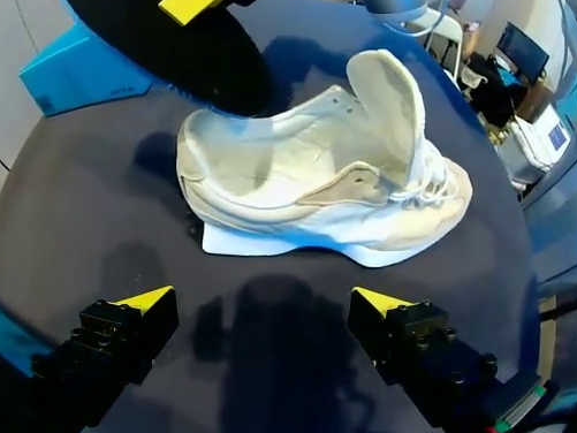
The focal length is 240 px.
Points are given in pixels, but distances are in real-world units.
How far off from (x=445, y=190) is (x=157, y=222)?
281 mm

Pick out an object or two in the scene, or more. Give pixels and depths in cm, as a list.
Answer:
- shoe (325, 188): 13.7 cm

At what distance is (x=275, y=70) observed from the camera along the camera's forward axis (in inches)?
14.09

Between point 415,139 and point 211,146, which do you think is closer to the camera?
point 415,139

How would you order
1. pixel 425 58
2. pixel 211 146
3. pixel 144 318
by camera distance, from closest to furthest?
pixel 144 318
pixel 211 146
pixel 425 58

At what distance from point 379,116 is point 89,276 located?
31.5cm

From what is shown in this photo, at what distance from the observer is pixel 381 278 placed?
0.22 metres

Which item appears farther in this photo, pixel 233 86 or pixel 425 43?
pixel 425 43

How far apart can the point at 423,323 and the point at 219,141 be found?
0.16 metres

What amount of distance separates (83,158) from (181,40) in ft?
0.99

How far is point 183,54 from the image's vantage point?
93 millimetres

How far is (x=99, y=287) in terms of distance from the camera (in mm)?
190

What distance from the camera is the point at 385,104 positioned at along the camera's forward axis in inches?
5.40

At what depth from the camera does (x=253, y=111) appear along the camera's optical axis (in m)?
0.13

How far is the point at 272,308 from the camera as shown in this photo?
203mm

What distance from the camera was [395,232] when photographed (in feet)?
0.61

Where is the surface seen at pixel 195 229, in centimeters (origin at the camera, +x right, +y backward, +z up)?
(-9.2, -22.8, -1.4)

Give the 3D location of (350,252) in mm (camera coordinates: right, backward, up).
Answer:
(56, -211, -33)
